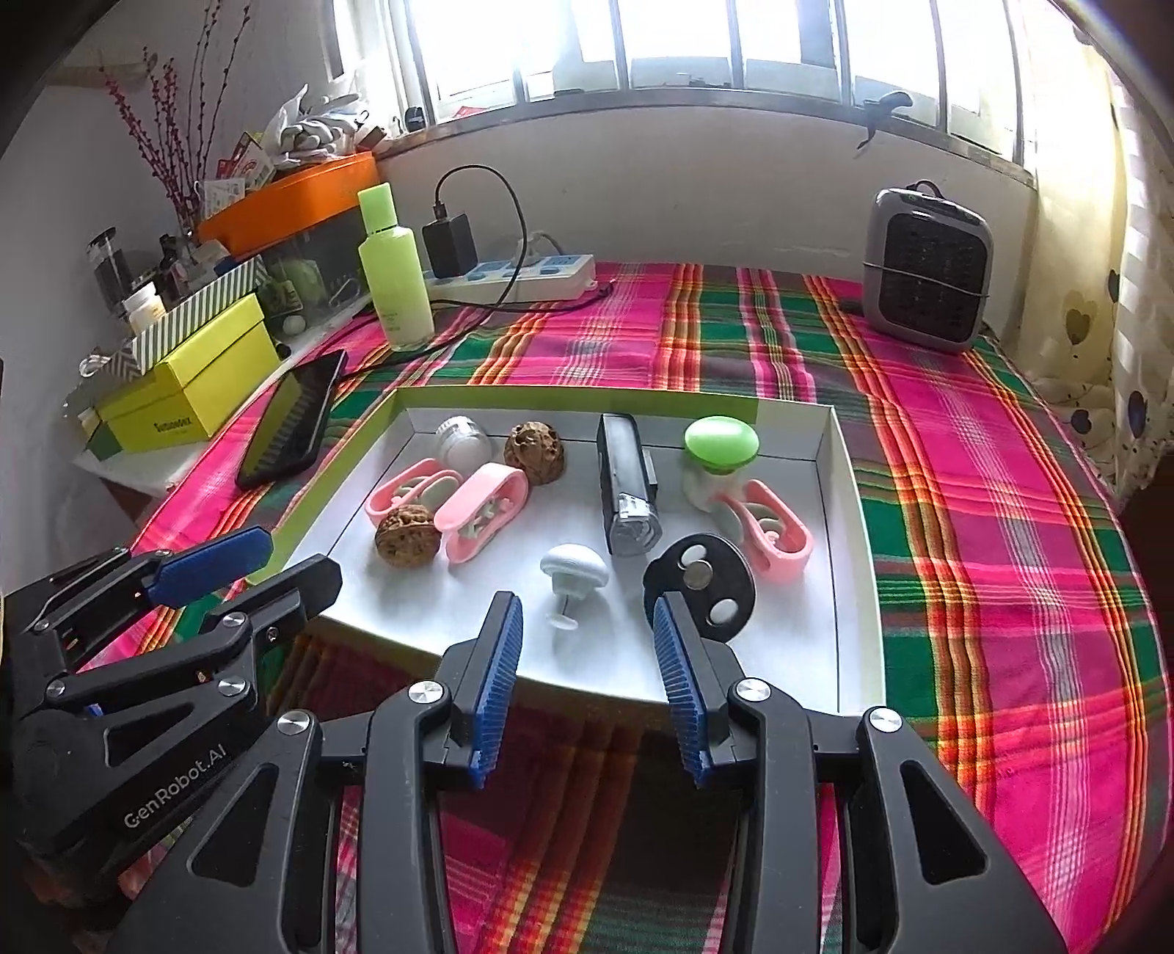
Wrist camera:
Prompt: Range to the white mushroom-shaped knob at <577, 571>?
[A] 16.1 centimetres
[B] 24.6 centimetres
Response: A

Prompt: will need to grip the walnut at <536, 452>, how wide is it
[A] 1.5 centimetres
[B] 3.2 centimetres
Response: B

